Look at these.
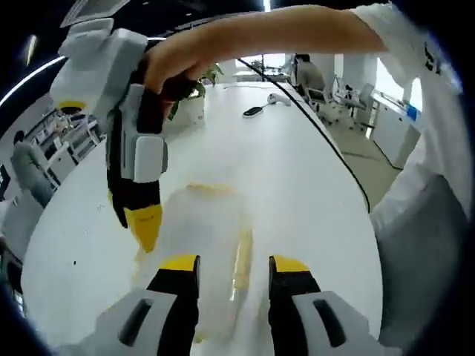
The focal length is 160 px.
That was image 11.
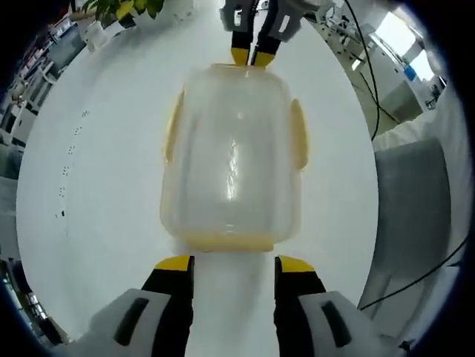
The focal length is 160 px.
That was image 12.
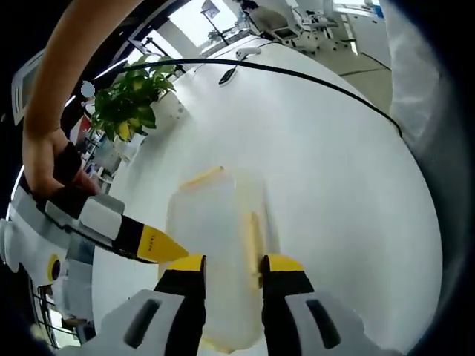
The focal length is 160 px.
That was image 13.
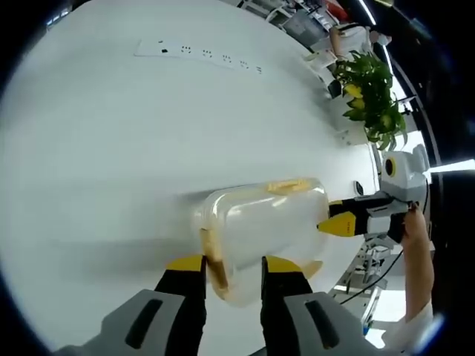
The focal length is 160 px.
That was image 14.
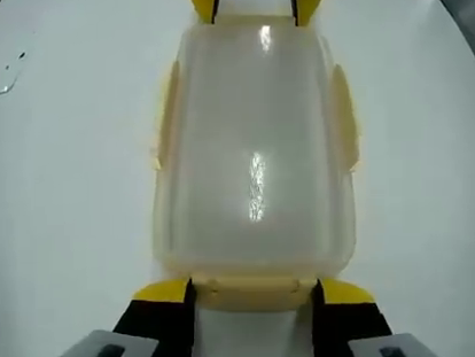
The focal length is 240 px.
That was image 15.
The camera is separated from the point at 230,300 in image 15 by 11.4 centimeters.
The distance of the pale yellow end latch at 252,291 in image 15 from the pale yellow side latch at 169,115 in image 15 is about 11.0 centimeters.
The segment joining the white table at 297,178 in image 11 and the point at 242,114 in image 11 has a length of 43.7 centimeters.
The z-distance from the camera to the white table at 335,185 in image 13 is 16.2 centimeters.
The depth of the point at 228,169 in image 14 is 21.6 centimeters.
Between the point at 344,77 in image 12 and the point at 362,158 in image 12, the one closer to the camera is the point at 362,158 in image 12.
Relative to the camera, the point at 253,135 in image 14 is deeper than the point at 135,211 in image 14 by 10.4 centimeters.
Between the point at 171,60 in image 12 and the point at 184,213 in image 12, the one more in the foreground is the point at 184,213 in image 12.
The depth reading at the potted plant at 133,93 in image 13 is 35.6 centimeters.
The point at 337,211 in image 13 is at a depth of 14.7 centimeters.
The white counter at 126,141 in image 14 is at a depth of 14.9 centimeters.
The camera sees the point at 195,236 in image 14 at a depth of 17.7 centimeters.
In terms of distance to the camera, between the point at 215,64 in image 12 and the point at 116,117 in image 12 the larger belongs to the point at 215,64 in image 12.
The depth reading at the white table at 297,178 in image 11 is 30.9 centimeters.
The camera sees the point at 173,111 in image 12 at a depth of 20.0 centimeters.
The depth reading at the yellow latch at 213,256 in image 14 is 11.0 centimeters.
